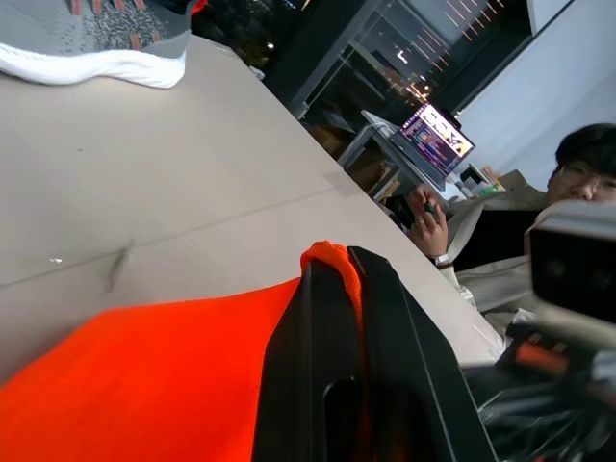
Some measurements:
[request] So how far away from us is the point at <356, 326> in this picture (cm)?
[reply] Approx. 6.7 centimeters.
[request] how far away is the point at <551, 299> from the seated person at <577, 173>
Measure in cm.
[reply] Approx. 88.9 centimeters.
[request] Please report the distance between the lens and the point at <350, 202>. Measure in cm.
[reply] Approx. 62.2 centimeters.
